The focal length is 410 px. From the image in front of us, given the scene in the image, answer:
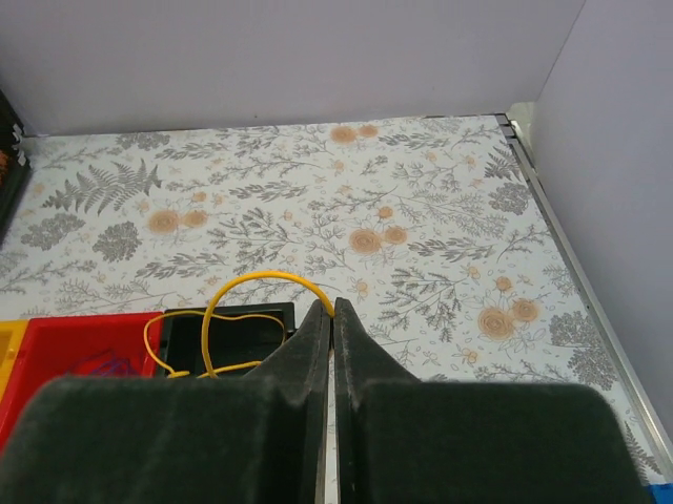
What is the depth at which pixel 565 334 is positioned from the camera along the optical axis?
45.9 centimetres

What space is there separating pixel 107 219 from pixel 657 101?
0.652m

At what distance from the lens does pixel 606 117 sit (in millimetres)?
500

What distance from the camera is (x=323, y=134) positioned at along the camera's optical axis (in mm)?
634

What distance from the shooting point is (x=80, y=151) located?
0.604 metres

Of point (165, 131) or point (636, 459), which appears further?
point (165, 131)

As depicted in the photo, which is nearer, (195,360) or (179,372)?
(179,372)

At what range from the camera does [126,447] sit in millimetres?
31

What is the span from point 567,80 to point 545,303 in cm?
33.8

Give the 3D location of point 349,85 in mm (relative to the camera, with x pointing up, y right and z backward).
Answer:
(253, 19, -609)

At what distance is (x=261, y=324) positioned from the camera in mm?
395

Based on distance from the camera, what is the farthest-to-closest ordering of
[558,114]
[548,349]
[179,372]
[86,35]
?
[558,114] > [86,35] > [548,349] > [179,372]

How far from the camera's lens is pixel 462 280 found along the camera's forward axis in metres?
0.495

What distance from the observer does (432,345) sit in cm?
44.9

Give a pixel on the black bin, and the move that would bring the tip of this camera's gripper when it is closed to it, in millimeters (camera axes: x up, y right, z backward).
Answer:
(226,311), offset (-31, -100, -231)

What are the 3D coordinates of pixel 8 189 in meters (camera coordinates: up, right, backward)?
(0.086, -0.422, -0.525)

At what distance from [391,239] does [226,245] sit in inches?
8.18

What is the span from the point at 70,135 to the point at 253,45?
32.1 cm
